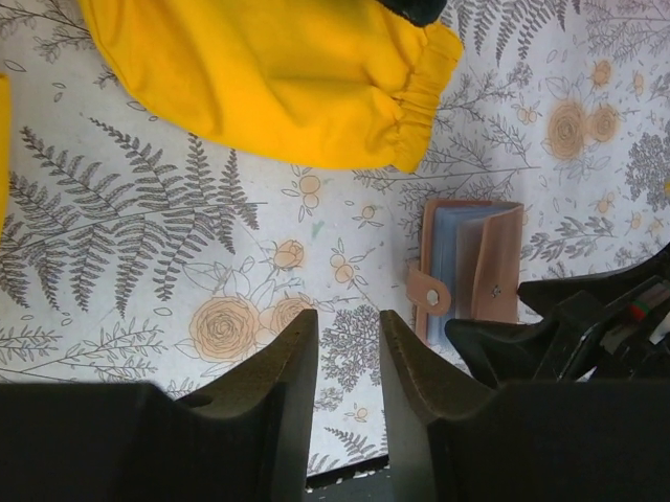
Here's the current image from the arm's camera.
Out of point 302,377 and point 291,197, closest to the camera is point 302,377.
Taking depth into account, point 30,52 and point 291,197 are 5.5 inches apart.
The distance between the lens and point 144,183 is 9.4 inches.
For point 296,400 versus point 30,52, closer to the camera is point 296,400.
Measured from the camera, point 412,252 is 12.1 inches away.
